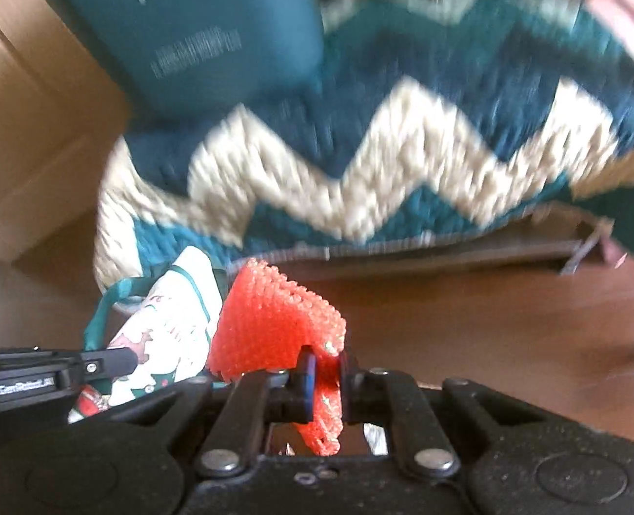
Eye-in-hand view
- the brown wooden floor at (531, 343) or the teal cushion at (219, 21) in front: The teal cushion.
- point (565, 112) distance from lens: 9.2 inches.
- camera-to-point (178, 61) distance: 9.7 inches.
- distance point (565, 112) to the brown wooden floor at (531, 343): 15.9 inches.
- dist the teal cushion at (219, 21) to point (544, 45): 12.2 inches.
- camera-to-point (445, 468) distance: 2.0 inches.
